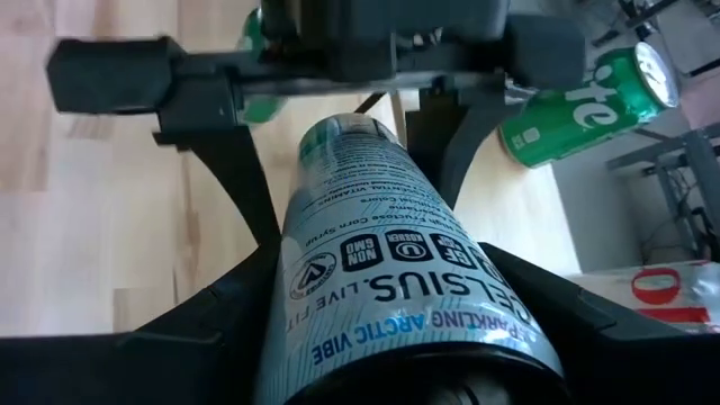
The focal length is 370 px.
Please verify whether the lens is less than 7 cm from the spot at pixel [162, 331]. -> Yes.
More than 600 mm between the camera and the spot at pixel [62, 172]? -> No.
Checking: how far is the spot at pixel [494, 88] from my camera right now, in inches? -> 5.5 in.
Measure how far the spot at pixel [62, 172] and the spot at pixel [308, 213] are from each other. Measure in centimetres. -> 30.4 cm.
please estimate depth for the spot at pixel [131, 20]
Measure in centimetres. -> 35.6 cm.
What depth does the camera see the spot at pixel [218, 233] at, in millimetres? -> 340 mm.
